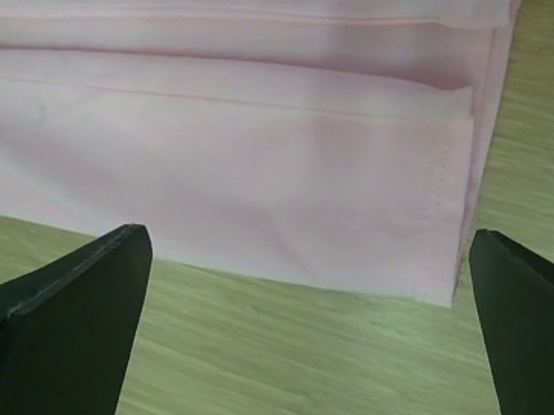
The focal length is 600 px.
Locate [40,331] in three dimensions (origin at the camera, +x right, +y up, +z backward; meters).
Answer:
(-0.037, -0.019, -0.097)

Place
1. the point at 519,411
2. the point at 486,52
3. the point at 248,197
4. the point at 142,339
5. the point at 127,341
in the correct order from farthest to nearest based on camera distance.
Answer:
the point at 142,339
the point at 248,197
the point at 486,52
the point at 127,341
the point at 519,411

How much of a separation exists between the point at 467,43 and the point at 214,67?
12.6cm

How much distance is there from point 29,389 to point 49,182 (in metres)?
0.279

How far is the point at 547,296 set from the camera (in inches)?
3.89

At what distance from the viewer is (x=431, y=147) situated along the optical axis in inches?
10.93

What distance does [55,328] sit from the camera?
10.2 centimetres

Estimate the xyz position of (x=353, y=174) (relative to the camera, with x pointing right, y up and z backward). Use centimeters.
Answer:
(3.8, 1.6, -29.3)

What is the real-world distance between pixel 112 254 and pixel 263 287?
0.669 ft

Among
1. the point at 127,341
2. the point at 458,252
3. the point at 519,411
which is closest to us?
the point at 519,411

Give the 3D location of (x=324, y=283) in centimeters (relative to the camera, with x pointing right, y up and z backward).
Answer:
(2.4, -3.7, -30.1)

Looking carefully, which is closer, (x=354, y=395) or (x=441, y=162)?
(x=441, y=162)

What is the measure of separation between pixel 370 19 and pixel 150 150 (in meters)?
0.137

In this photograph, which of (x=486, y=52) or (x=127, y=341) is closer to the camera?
(x=127, y=341)

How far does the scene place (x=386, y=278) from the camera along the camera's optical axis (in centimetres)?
28.7

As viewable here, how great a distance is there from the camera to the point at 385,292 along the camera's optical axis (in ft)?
0.949

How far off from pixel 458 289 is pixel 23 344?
239mm

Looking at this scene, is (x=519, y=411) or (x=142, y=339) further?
(x=142, y=339)

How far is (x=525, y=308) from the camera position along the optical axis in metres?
0.110

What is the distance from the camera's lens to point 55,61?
1.092 ft

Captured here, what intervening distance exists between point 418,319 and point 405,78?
0.121 m

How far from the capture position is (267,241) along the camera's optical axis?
0.318 m

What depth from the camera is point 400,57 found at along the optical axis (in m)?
0.275
